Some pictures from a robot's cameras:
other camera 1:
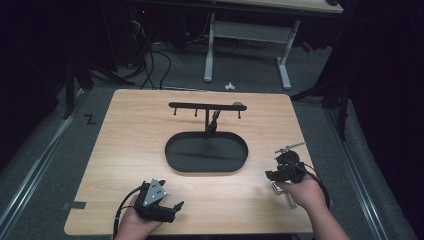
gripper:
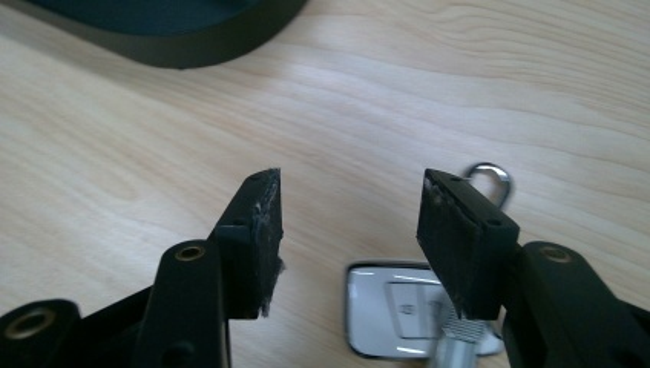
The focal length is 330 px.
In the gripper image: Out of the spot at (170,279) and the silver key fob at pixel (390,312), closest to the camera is the spot at (170,279).
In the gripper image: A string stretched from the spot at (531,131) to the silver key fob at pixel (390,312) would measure 109mm.
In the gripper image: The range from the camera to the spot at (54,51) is 174mm.
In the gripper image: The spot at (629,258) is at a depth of 150mm.
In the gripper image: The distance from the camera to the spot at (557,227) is 153mm.
